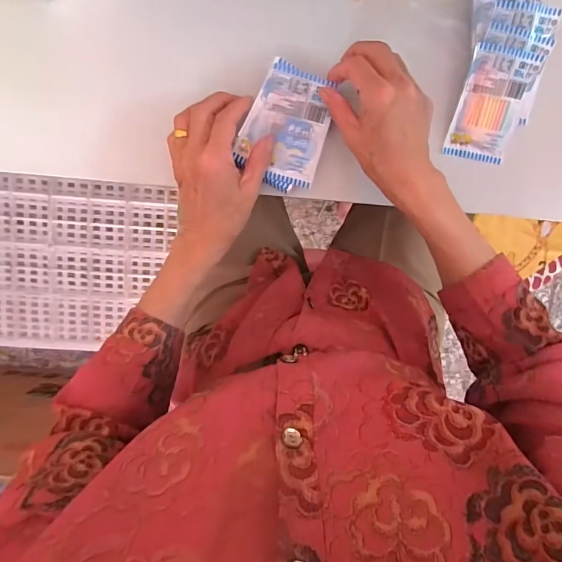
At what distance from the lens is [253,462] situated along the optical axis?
10.10 inches

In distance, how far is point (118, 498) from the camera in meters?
0.236

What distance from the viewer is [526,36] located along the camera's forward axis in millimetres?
340

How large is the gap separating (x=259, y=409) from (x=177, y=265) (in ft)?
0.513

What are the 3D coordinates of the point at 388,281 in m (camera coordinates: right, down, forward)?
(0.145, 0.000, 0.514)

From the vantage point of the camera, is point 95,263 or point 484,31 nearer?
point 484,31

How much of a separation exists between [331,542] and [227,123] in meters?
0.316

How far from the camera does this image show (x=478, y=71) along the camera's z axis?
0.351m

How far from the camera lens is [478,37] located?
1.146ft

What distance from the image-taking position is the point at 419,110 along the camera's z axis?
31.2 cm

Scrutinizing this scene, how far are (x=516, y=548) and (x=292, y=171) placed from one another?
1.058ft

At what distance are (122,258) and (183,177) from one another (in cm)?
46.2

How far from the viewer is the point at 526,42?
34.0cm

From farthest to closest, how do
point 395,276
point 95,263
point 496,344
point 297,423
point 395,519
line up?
1. point 95,263
2. point 395,276
3. point 496,344
4. point 297,423
5. point 395,519

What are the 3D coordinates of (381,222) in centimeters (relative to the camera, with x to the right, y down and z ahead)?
(14.4, -8.4, 54.3)

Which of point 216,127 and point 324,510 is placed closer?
point 324,510

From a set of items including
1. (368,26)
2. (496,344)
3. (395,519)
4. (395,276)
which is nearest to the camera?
(395,519)

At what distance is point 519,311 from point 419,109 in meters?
0.192

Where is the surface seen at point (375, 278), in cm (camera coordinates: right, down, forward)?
(13.0, -0.5, 52.0)

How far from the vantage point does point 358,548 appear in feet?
0.699

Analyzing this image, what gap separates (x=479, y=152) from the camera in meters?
0.386

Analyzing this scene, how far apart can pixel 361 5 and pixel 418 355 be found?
14.21 inches
